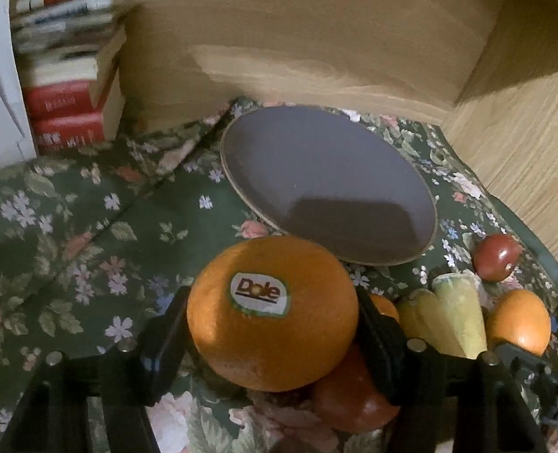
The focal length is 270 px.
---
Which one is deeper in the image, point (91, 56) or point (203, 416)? point (91, 56)
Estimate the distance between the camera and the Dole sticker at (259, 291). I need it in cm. 8.5 centimetres
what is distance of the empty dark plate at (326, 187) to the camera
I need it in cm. 22.0 centimetres
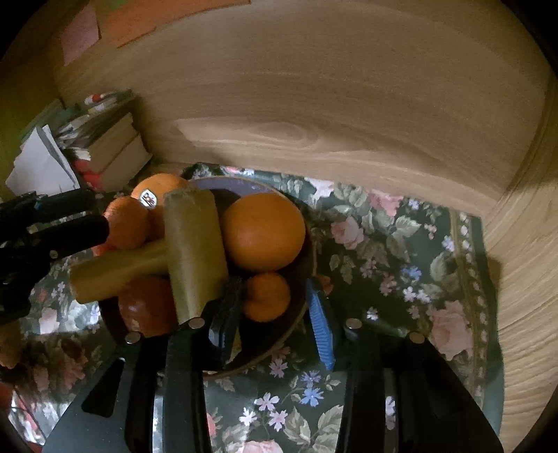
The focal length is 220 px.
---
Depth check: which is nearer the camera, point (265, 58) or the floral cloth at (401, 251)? point (265, 58)
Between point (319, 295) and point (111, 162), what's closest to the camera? point (319, 295)
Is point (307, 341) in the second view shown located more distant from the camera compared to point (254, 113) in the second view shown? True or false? false
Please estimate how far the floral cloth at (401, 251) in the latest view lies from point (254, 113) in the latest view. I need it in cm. 20.8 centimetres
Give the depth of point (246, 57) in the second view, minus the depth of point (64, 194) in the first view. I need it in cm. 2.3 centimetres
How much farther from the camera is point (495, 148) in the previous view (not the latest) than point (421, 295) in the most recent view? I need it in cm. 17.4 centimetres
